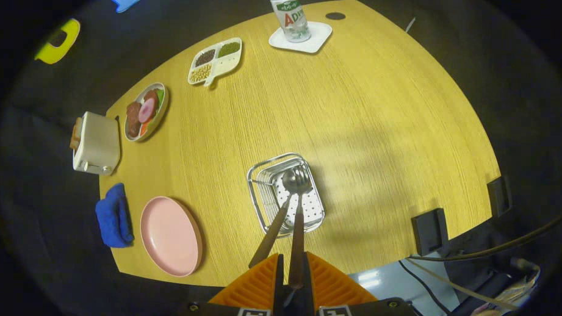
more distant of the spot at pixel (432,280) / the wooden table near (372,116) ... spot at pixel (432,280)
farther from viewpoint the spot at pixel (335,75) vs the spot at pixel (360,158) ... spot at pixel (335,75)
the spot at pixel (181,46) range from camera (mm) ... 540
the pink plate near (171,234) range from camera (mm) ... 365
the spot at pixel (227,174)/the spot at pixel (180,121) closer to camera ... spot at pixel (227,174)
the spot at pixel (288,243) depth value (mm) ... 289
